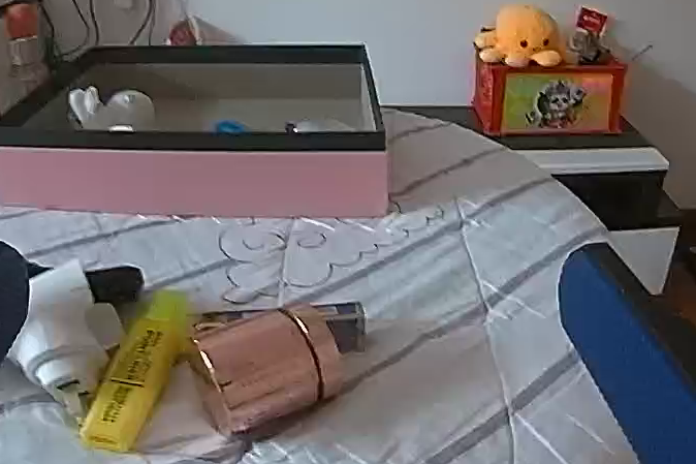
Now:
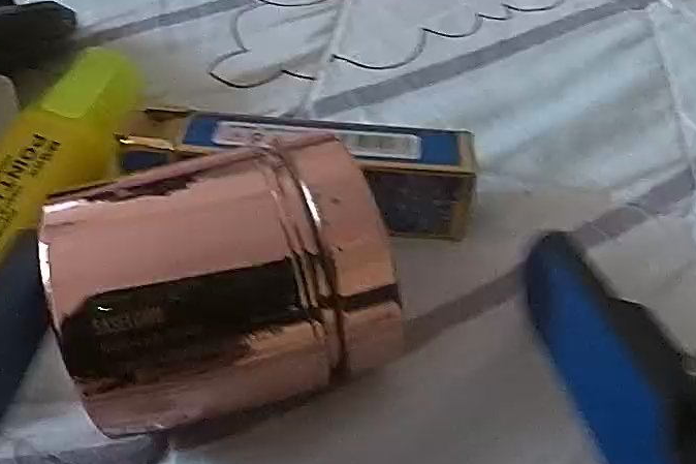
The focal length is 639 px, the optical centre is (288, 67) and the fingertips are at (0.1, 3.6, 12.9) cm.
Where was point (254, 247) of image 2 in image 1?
[283, 344]
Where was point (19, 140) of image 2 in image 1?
[139, 332]
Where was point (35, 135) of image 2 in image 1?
[147, 330]
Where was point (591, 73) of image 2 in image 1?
[425, 269]
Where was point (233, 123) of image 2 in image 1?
[249, 311]
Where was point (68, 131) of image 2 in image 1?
[164, 327]
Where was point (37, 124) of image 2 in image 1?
[146, 325]
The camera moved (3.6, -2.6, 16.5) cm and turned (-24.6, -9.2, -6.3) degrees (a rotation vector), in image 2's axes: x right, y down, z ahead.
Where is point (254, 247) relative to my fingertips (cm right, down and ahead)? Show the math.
Match in image 1: (283, 344)
Lens distortion: too large to triangulate
Depth by eye ≈ 9.2 cm
Right of the camera = (x - centre x) * depth / focal length = (254 - 288) * 9.2 / 639 = -0.5 cm
Down from the camera = (y - centre y) * depth / focal length = (247 - 67) * 9.2 / 639 = 2.6 cm
From the fingertips = (right, down, depth) - fingertips = (-0.5, 2.6, 9.2) - (0.1, 3.6, 12.9) = (-0.6, -1.0, -3.7) cm
Between the fingers? no
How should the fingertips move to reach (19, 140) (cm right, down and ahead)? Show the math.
Match in image 1: (139, 332)
Lens distortion: significant, but it mostly cancels in the depth
Without the rotation = (139, 332) rotated by (24.6, 9.2, 6.3) degrees = (241, 31)
Disparity in x = 241 - 19 = 222 px
Pixels from centre = 241 - 288 = -47 px
Depth = (focal length * move right - pixels from centre * move ahead) / disparity = (639 * 3.6 - (-47) * 16.5) / 222 = (2300.4 - (-775.5)) / 222 = 3075.9 / 222 = 13.9 cm
Right of the camera ≈ -6.3 cm
Down from the camera ≈ 1.7 cm
From the fingertips = (right, down, depth) - fingertips = (-6.3, 1.7, 13.9) - (0.1, 3.6, 12.9) = (-6.4, -1.9, 1.0) cm
Between the fingers? no
